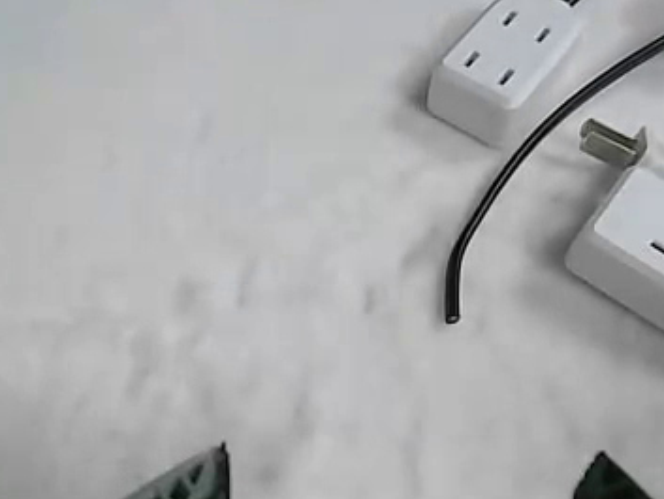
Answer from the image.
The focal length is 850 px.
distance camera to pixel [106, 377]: 22cm
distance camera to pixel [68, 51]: 28cm
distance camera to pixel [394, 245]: 25cm
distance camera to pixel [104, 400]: 22cm
